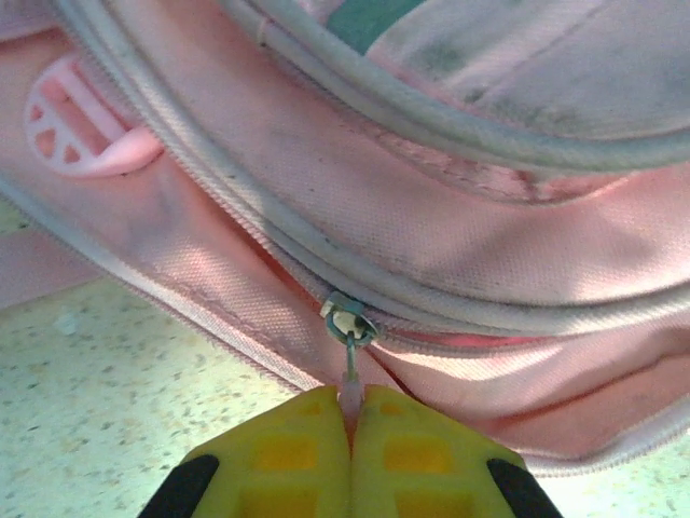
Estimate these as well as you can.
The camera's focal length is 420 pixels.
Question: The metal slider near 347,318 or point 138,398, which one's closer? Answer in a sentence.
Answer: Depth-wise, of point 138,398 and the metal slider near 347,318, the nearer is the metal slider near 347,318.

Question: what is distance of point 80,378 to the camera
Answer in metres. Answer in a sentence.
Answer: In this image, the depth of point 80,378 is roughly 0.155 m.

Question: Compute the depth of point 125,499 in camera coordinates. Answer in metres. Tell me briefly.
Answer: The camera sees point 125,499 at a depth of 0.155 m.

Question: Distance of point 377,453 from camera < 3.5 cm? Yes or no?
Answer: no

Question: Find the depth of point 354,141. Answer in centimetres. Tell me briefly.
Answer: The distance between the lens and point 354,141 is 8.8 cm.

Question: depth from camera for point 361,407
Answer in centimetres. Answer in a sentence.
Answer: Relative to the camera, point 361,407 sits at a depth of 8.0 cm.

